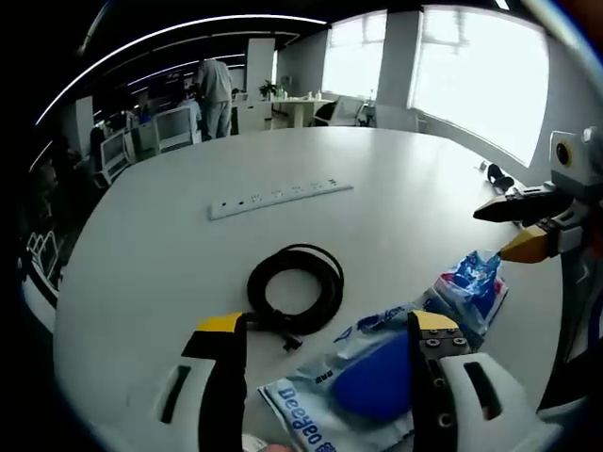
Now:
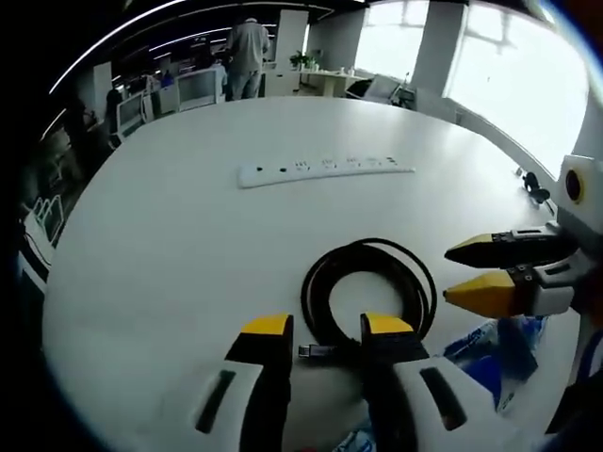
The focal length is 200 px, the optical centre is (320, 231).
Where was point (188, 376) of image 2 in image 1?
[175, 346]
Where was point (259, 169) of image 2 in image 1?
[224, 204]
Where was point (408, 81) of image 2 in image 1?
[373, 97]
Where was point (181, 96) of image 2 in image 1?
[159, 133]
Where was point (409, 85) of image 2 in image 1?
[374, 101]
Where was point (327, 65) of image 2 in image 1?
[296, 90]
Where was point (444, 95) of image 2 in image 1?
[408, 106]
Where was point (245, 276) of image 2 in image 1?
[213, 278]
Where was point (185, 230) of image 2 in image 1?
[172, 252]
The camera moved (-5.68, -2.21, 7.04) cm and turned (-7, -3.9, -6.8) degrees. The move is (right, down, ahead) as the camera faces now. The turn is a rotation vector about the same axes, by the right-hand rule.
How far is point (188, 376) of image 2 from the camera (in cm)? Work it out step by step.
Match in image 1: (175, 346)
Lens distortion: too large to triangulate
Depth by eye ≈ 9.2 cm
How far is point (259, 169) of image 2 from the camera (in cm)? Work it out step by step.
Match in image 1: (224, 204)
Lens distortion: too large to triangulate
Depth by eye ≈ 26.4 cm
